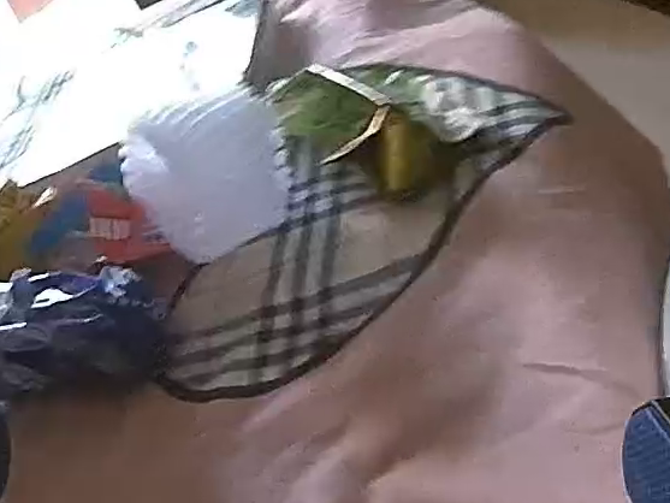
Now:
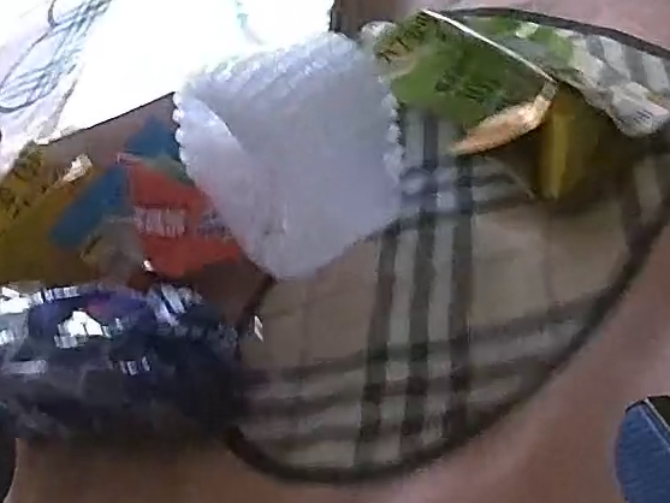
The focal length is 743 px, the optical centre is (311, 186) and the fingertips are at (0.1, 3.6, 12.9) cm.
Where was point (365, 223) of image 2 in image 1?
[262, 222]
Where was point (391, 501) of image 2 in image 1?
[272, 403]
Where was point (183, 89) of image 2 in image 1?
[129, 133]
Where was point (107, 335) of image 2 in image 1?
[70, 300]
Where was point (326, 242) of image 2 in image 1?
[233, 234]
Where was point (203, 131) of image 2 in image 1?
[143, 162]
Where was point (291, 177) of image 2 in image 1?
[206, 189]
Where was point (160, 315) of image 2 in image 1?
[108, 288]
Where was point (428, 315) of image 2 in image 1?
[304, 281]
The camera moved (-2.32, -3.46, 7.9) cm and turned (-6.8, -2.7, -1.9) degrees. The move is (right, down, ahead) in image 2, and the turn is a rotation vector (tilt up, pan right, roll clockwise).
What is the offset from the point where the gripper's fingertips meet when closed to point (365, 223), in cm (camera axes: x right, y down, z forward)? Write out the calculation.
In image 1: (262, 222)
Lens distortion: small
Corrected for the turn = (262, 222) rotated by (6.8, 2.7, 1.9) degrees = (297, 133)
Parallax in y = 133 - 223 = -90 px
Pixels from centre = 133 - 186 = -53 px
Depth = (focal length * move down - pixels from centre * move ahead) / parallax = (743 * (-3.46) - (-53) * 7.9) / (-90) = (-2570.78 - (-418.7)) / (-90) = -2152.08 / (-90) = 23.9 cm
Right of the camera = (x - centre x) * depth / focal length = (365 - 311) * 23.9 / 743 = 1.7 cm
Down from the camera = (y - centre y) * depth / focal length = (223 - 186) * 23.9 / 743 = 1.2 cm
From the fingertips = (right, down, depth) - fingertips = (1.7, 1.2, 23.9) - (0.1, 3.6, 12.9) = (1.6, -2.4, 11.0) cm
Would the fingertips close on that exact spot? no
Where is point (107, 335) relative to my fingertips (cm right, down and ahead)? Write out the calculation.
In image 1: (70, 300)
Lens distortion: small
Corrected for the turn = (70, 300) rotated by (6.8, 2.7, 1.9) degrees = (108, 203)
Parallax in y = 203 - 335 = -132 px
Pixels from centre = 203 - 186 = 17 px
Depth = (focal length * move down - pixels from centre * move ahead) / parallax = (743 * (-3.46) - 17 * 7.9) / (-132) = (-2570.78 - 134.3) / (-132) = -2705.08 / (-132) = 20.5 cm
Right of the camera: about -5.9 cm
Down from the camera: about 4.3 cm
From the fingertips = (right, down, depth) - fingertips = (-5.9, 4.3, 20.5) - (0.1, 3.6, 12.9) = (-6.0, 0.7, 7.6) cm
Would the fingertips close on that exact spot? no
